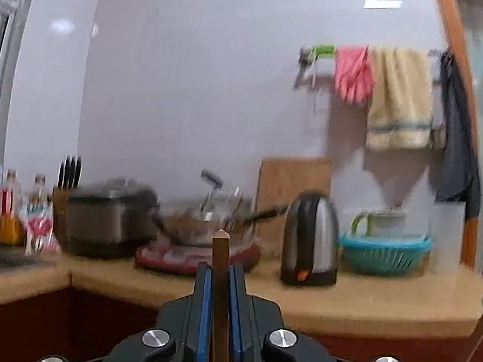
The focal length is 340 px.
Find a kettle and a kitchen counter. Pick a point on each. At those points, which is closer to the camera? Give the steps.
Kettle: pixel (310, 239), depth ≈ 75.2 cm
Kitchen counter: pixel (384, 297), depth ≈ 66.7 cm
Compare the depths: 66.7 < 75.2
Closer to the camera: kitchen counter
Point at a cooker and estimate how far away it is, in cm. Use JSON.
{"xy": [159, 257], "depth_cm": 86.7}
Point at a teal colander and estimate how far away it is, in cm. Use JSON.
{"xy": [386, 253], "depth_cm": 80.3}
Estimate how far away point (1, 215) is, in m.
1.01
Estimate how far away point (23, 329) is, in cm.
66.7
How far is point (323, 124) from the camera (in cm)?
115.4
